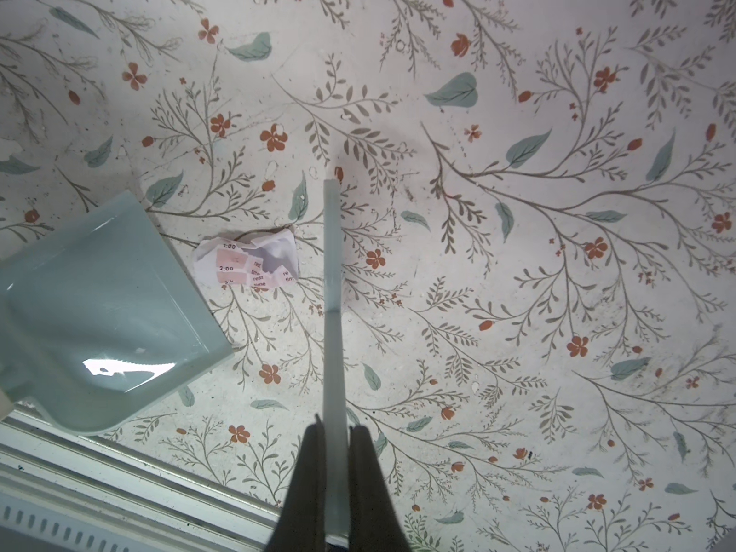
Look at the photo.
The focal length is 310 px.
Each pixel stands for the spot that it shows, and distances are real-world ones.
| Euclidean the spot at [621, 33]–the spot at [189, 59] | 10.7 inches |
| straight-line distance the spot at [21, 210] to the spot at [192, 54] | 6.3 inches |
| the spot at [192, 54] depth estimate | 7.1 inches |
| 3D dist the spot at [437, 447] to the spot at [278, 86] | 11.7 inches |
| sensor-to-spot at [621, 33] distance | 8.1 inches |
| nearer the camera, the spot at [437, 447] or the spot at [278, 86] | the spot at [278, 86] |
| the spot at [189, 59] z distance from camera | 7.1 inches |
